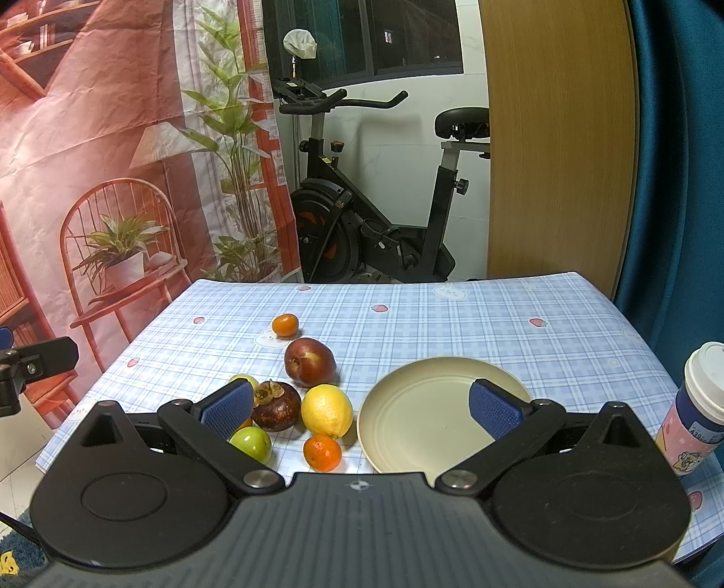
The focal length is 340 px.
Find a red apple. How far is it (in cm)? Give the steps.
Pixel: (310, 361)
Endpoints: (284, 368), (333, 356)
Apparent size = √((333 - 284)² + (368 - 356)²) = 50 px
Actual size ≈ 6.1 cm
Distance from the camera = focal length × actual size / apparent size = 340 × 6.1 / 50 = 41.5 cm
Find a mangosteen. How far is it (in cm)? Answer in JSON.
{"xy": [276, 405], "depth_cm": 32.8}
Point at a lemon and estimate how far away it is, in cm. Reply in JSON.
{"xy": [326, 410], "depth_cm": 31.5}
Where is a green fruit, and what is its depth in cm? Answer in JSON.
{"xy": [250, 443], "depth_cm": 29.4}
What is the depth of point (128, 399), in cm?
39.9
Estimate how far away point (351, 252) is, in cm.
131.6
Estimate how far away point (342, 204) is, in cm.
124.7
